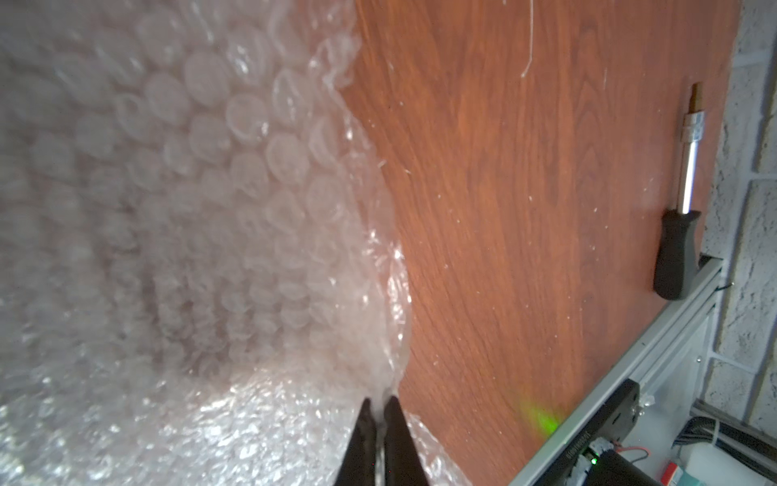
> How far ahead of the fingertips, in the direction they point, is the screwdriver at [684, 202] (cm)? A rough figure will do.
Approximately 18 cm
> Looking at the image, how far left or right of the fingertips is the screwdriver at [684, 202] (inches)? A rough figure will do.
Right 11 in
